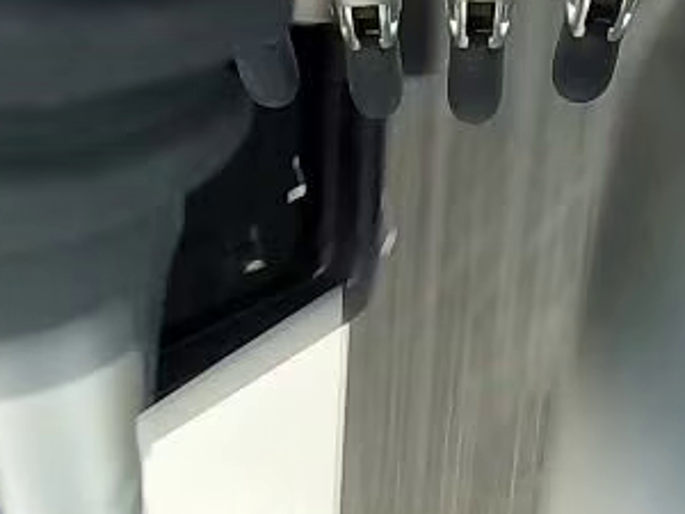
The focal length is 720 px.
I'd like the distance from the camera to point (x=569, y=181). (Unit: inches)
25.1 inches
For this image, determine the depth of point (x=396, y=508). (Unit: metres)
0.856 metres
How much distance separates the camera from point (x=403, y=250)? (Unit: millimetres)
749 millimetres
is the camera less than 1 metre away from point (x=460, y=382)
yep
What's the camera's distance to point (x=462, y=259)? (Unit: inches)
28.2 inches
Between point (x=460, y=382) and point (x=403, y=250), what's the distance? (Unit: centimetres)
15.3 centimetres
